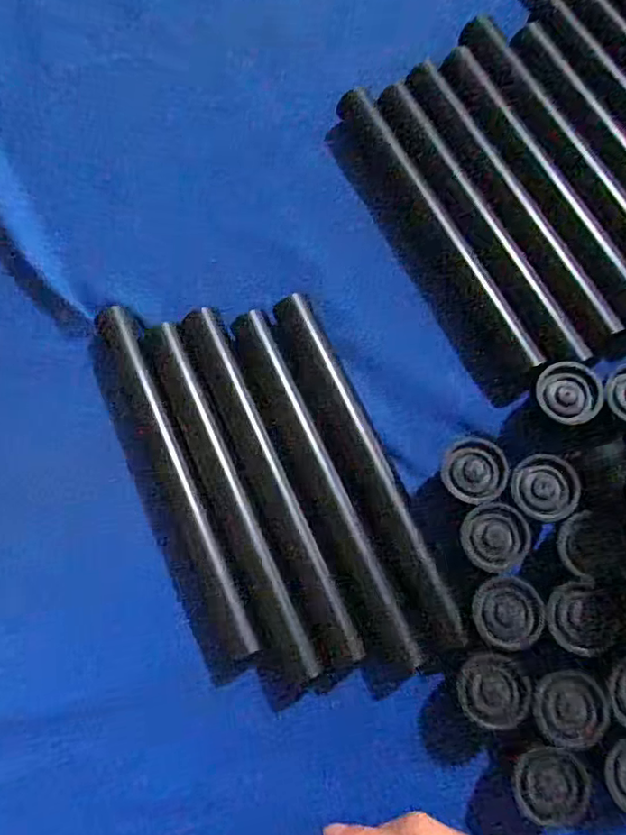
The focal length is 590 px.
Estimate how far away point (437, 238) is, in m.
0.364
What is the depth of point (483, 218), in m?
0.359
